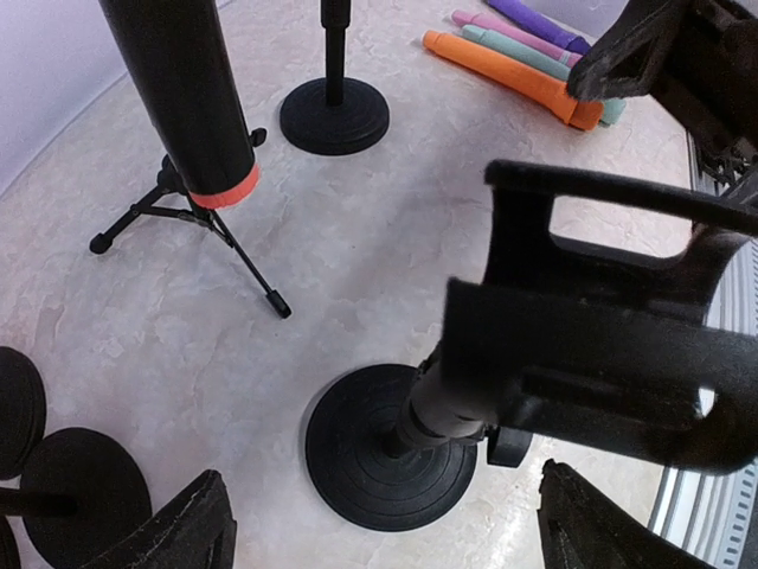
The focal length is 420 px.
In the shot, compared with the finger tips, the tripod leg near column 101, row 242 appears higher.
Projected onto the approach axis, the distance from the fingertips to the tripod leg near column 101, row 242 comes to 224 millimetres.
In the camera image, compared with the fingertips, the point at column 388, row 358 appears higher.
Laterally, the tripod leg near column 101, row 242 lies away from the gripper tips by 236 millimetres left.
